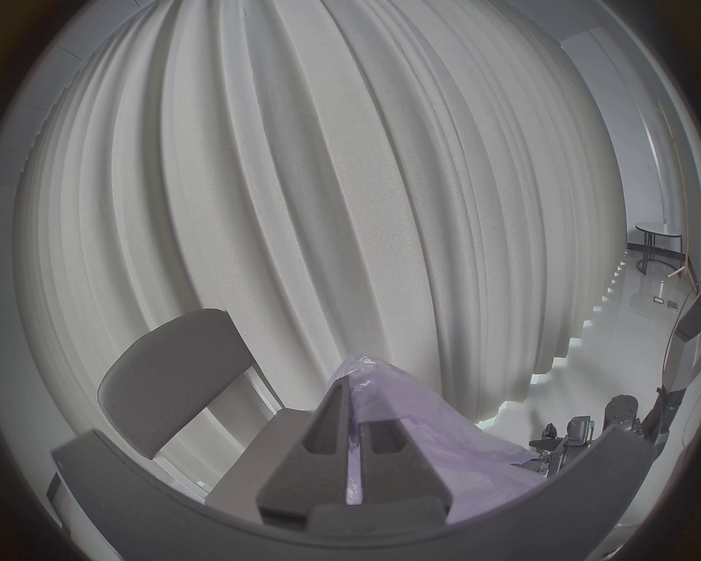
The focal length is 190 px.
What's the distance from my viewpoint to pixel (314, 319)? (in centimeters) About 38.5 centimeters
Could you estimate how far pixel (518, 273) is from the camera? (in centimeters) About 46.3 centimeters
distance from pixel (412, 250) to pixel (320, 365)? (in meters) About 0.418 meters
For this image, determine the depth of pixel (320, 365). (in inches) About 21.4 inches
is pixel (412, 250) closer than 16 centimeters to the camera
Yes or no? No
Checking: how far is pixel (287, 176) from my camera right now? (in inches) About 12.4 inches
